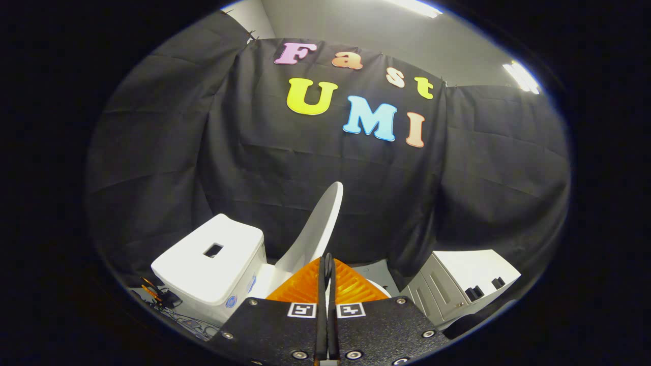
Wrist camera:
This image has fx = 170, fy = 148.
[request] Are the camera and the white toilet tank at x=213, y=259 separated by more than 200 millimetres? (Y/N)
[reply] Y
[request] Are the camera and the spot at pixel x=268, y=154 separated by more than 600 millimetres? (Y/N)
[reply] Y
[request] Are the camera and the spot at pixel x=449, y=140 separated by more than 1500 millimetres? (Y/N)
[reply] N
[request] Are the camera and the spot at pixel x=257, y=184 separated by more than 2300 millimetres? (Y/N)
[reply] N
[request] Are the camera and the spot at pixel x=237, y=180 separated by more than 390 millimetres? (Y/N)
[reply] Y
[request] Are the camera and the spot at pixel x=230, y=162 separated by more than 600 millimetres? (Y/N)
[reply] Y
